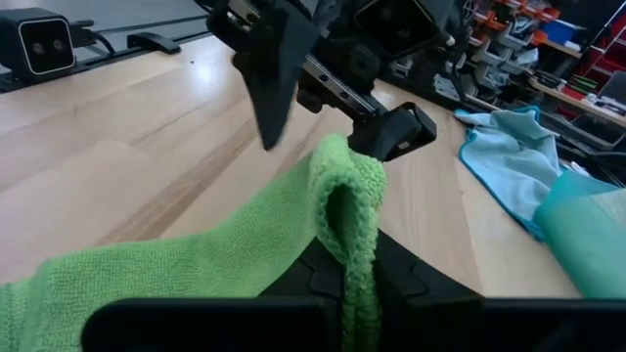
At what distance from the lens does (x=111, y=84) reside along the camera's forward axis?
12.25 inches

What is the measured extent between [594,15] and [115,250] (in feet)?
16.302

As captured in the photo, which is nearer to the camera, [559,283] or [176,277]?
[176,277]

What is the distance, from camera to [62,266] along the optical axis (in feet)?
0.508

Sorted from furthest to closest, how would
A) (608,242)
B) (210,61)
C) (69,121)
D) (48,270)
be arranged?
(210,61)
(608,242)
(69,121)
(48,270)

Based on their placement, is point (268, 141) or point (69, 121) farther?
point (69, 121)

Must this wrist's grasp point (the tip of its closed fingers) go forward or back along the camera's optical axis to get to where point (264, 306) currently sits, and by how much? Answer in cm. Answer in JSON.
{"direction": "back", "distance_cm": 7.5}

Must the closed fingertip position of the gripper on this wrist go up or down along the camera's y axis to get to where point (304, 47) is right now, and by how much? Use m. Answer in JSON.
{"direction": "up", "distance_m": 0.097}

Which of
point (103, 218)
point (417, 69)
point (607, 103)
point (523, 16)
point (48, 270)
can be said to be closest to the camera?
point (48, 270)

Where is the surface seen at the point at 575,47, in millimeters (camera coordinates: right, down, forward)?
(2947, -1462, 3532)

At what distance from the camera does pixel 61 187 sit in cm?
20.4

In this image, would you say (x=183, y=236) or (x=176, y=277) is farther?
(x=183, y=236)

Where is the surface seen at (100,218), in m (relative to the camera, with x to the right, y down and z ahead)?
(-0.134, 0.026, 0.196)

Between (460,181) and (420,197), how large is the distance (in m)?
0.092

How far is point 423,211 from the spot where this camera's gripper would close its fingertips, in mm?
230

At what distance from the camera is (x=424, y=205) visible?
32.5 cm

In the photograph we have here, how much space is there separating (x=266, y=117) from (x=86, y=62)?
258 mm

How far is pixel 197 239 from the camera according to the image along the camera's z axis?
0.194 meters

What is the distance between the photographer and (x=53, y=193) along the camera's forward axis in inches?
7.82

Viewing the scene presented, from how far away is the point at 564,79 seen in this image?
2083 mm

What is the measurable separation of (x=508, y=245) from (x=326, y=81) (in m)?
0.249

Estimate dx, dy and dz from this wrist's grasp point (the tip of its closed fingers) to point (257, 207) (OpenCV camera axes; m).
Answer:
(-0.048, 0.002, 0.100)

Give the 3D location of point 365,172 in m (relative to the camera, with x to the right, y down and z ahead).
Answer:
(0.016, -0.001, 0.099)

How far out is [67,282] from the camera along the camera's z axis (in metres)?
0.151

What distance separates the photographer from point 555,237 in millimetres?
335

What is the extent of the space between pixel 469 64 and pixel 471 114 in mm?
1791

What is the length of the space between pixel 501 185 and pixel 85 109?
0.466 metres
